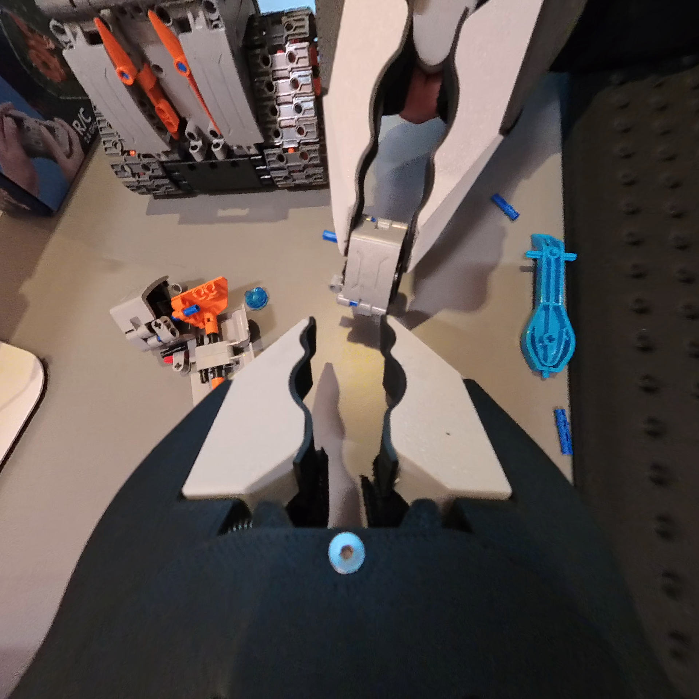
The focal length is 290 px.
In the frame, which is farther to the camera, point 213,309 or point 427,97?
point 213,309

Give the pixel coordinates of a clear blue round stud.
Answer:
[256,299]

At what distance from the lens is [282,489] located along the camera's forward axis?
0.227 ft

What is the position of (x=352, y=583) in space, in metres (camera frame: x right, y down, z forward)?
(0.001, 0.036, 0.046)

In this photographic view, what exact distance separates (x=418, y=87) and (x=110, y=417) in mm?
270

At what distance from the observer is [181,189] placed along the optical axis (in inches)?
9.13

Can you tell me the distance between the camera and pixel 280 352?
0.347 ft

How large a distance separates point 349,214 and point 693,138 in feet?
0.77

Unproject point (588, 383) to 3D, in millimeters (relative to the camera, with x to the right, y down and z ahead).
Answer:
(130, 18, 160)

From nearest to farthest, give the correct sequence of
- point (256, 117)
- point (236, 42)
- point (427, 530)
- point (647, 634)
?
point (427, 530) → point (647, 634) → point (236, 42) → point (256, 117)

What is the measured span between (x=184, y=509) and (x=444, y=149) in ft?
0.49

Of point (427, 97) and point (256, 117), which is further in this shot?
point (256, 117)

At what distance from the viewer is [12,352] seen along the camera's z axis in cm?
21.4

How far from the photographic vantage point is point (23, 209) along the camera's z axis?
0.803 ft

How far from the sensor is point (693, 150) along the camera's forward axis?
7.24 inches

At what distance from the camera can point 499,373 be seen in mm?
177

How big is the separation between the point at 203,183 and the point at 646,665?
29.3cm

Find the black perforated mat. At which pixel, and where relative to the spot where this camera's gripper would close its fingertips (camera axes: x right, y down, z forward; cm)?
(635, 340), offset (15.1, 1.1, 0.3)

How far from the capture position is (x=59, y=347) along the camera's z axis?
0.21m
